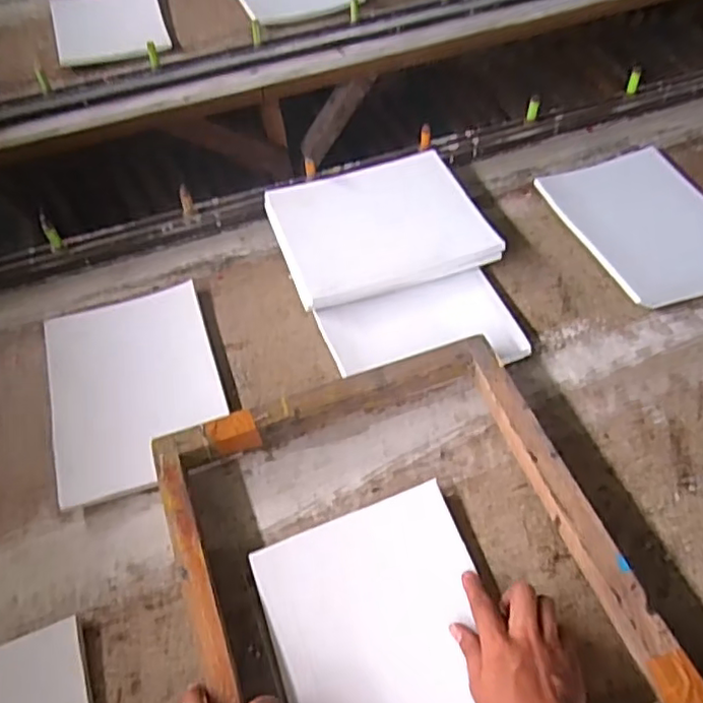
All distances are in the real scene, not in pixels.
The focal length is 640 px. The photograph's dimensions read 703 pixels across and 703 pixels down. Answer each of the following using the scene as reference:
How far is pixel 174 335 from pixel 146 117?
0.503 metres

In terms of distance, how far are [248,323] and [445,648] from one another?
449 millimetres

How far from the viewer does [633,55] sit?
5.657 ft

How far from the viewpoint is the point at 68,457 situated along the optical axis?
0.700m

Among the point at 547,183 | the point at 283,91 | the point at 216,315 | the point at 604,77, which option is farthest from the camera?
the point at 604,77

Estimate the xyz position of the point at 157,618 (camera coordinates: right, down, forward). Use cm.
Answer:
(-18.9, 26.1, 62.3)

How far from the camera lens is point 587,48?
162.7 cm

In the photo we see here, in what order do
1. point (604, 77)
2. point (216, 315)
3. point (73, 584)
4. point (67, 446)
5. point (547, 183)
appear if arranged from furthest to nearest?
point (604, 77) > point (547, 183) > point (216, 315) > point (67, 446) > point (73, 584)

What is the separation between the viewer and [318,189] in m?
0.890

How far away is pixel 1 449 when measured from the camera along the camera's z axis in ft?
2.361

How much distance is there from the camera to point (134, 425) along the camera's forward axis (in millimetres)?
731

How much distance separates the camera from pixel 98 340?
2.528 feet

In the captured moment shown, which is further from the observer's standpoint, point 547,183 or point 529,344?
point 547,183

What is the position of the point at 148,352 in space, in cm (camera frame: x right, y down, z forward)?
(-24.6, 0.1, 77.3)

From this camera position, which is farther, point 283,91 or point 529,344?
point 283,91

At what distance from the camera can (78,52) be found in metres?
1.102

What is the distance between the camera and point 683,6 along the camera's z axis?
64.74 inches

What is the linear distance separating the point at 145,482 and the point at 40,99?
0.722 m

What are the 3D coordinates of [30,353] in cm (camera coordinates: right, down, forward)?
(-39.9, 0.2, 79.3)

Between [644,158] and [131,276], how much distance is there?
29.66 inches

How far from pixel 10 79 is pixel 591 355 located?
3.419 ft

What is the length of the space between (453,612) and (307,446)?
0.236 meters

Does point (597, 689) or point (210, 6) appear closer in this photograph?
point (597, 689)
